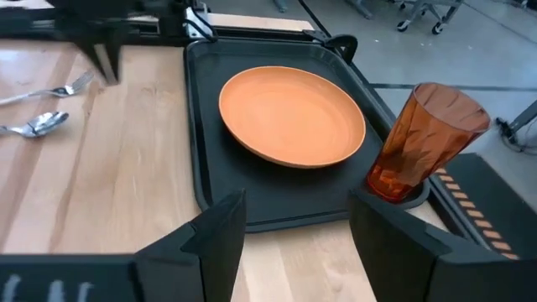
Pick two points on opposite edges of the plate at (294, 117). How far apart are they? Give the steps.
Actual span: about 23.9 cm
Edges: (221, 93), (362, 141)
Span in pixels = sqrt((362 - 221)^2 + (141 - 93)^2) = 149 px
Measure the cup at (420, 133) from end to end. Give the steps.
Actual span: about 16.4 cm
Edges: (366, 179), (466, 96)
Span in pixels = sqrt((466 - 366)^2 + (179 - 96)^2) = 130 px
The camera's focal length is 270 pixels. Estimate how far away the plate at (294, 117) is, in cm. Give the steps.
Distance from the camera = focal length * actual span / span in pixels = 270 * 23.9 / 149 = 43.3 cm
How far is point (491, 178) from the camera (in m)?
1.835
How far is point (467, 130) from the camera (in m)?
0.278
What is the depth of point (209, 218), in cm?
7.7
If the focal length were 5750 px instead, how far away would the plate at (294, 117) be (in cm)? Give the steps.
Distance from the camera = focal length * actual span / span in pixels = 5750 * 23.9 / 149 = 922.3 cm
